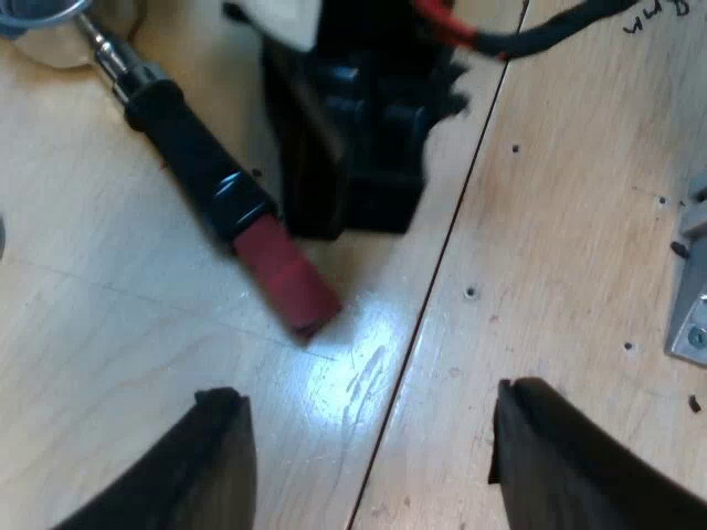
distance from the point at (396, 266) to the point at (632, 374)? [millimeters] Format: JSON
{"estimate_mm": 109}

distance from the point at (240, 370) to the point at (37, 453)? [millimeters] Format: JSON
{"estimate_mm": 82}

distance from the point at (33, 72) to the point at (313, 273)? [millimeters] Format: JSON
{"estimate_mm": 156}

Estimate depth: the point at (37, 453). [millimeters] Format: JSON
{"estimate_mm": 260}

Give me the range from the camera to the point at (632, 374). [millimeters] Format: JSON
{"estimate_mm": 284}

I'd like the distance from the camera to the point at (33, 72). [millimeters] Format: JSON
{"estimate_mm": 295}

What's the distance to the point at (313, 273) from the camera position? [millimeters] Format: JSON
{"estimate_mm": 261}

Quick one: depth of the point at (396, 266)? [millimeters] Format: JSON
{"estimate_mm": 288}

